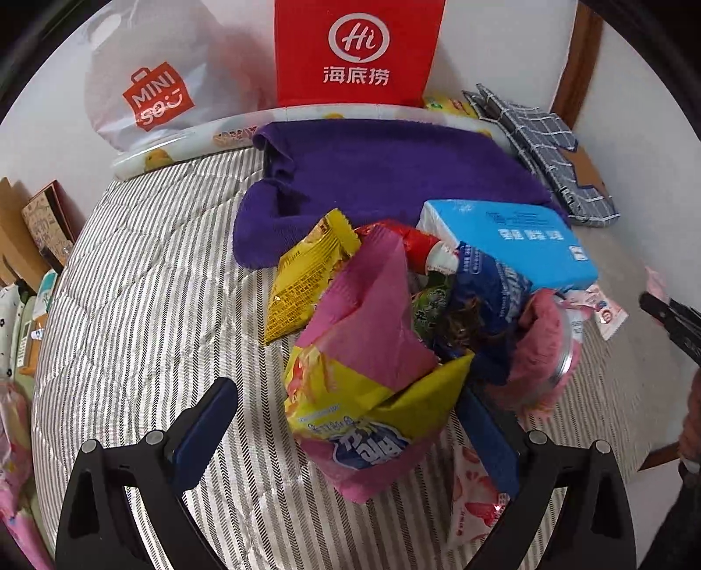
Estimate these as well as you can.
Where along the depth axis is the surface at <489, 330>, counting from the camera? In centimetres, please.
The depth is 11.7cm.

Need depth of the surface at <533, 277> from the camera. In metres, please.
0.141m from the camera.

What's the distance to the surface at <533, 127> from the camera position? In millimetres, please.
The camera is 355mm from the surface at <533, 127>.

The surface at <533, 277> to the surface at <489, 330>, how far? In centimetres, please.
About 6.3cm, straight-line.

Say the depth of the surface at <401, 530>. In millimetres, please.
Close to 112mm.

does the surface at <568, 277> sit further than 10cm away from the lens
Yes.

